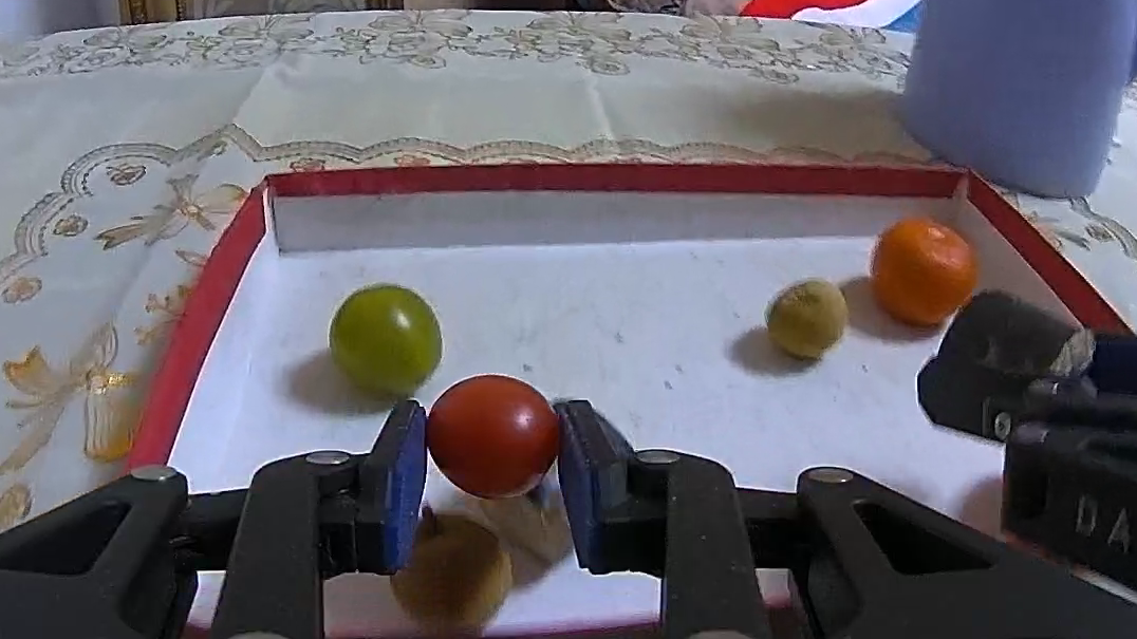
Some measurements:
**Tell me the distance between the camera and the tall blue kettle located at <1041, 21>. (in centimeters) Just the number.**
35.7

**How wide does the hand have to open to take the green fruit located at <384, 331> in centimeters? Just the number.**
3.5

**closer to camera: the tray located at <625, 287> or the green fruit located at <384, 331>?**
green fruit

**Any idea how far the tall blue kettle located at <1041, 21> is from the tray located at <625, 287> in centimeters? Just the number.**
30.0

